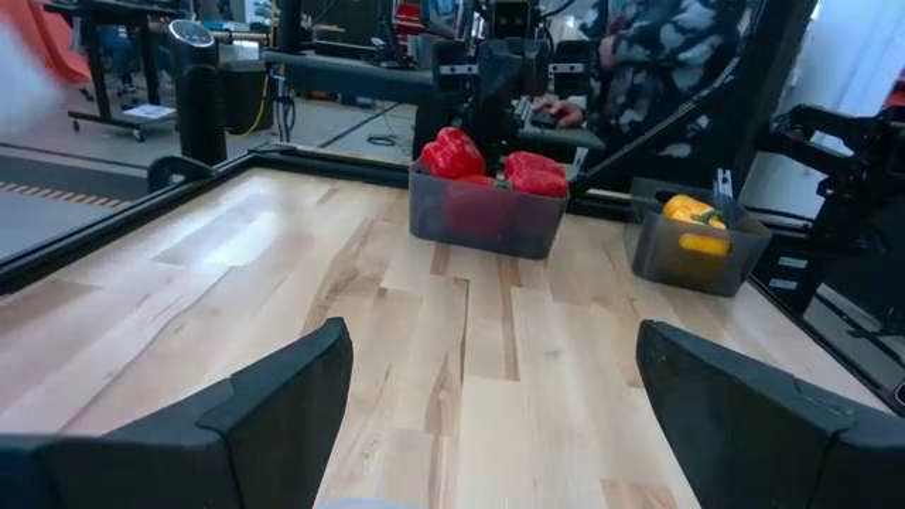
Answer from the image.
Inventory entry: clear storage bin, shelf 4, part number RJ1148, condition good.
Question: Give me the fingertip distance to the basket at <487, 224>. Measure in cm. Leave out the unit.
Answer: 44.7

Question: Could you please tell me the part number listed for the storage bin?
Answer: RJ1148

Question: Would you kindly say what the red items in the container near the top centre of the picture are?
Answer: Red bell peppers

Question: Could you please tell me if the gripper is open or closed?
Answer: The gripper is open.

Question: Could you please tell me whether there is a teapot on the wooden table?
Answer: No, there isn't.

